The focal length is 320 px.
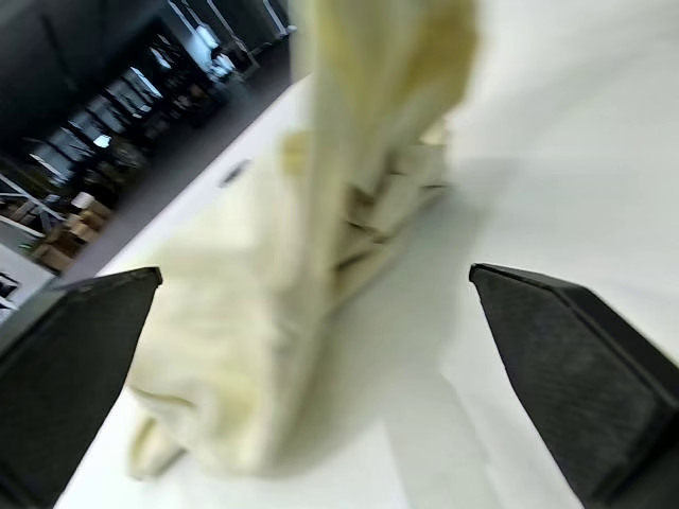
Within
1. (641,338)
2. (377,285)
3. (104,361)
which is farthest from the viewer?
(377,285)

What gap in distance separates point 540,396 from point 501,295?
2.5 centimetres

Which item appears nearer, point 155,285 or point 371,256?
point 155,285

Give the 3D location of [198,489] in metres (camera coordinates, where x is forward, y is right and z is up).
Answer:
(0.159, -0.069, -0.109)

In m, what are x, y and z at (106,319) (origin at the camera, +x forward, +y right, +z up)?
(0.075, -0.054, -0.012)

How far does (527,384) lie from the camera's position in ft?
0.240

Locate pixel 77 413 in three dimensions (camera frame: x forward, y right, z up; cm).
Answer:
(6.5, -5.3, -2.9)

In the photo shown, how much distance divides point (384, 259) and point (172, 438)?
162 millimetres

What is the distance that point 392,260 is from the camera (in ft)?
0.621

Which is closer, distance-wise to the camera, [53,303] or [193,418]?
[53,303]

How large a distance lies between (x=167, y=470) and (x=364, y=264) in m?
0.161

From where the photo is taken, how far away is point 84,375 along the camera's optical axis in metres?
0.067

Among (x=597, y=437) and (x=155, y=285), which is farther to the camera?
(x=155, y=285)

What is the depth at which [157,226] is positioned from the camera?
54.9 cm

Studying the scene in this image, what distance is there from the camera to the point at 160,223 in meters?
0.547

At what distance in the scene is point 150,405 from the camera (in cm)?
20.0

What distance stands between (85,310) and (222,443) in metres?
0.125

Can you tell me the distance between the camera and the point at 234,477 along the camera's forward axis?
0.496 ft

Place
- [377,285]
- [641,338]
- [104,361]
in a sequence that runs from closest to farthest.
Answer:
[641,338] → [104,361] → [377,285]

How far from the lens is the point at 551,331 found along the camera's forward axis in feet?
0.209

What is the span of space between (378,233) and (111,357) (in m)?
0.135

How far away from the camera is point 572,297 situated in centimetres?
6.1

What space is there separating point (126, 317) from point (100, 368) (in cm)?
1.5
